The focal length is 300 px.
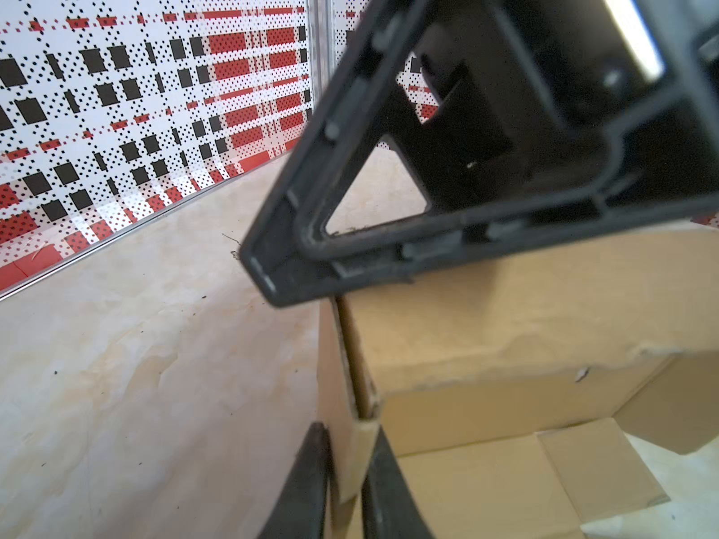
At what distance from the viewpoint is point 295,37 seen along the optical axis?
0.56 metres

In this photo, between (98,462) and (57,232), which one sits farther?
(57,232)

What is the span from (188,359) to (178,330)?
0.116 ft

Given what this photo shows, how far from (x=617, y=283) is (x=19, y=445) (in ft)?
1.12

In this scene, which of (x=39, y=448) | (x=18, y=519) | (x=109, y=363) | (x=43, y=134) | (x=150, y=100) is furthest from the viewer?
(x=150, y=100)

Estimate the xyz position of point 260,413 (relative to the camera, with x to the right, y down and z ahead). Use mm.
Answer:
(-73, 98, 220)

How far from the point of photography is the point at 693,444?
201 millimetres

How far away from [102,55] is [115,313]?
0.958 ft

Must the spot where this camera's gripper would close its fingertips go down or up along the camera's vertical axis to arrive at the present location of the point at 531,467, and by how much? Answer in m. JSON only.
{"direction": "down", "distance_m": 0.063}

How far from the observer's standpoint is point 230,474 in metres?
0.19

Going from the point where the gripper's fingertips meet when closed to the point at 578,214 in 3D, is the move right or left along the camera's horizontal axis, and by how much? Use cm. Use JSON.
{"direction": "right", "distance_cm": 4.3}

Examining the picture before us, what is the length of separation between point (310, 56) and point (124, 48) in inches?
13.62

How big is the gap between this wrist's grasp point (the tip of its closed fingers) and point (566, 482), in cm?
17.4

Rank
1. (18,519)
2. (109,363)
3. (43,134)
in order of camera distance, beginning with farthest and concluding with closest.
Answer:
(43,134) > (109,363) > (18,519)

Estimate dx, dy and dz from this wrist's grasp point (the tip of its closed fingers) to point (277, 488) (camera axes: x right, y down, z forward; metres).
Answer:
(-0.046, 0.077, 0.094)

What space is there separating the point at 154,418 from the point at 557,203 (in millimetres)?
268

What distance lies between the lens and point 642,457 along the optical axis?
21.2cm

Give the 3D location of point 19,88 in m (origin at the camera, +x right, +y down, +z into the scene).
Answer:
(-0.353, -0.176, 0.295)

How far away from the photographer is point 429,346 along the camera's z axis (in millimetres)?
64

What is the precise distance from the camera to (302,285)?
0.06 metres

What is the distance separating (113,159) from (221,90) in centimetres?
19.5

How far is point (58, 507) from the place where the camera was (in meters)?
0.17

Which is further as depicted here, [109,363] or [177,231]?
[177,231]

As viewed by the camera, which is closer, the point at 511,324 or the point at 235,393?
the point at 511,324

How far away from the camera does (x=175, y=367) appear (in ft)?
0.80

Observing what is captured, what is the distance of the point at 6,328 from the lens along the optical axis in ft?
0.87

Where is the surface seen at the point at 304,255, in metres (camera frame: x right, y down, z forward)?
(-0.011, -0.003, 0.061)
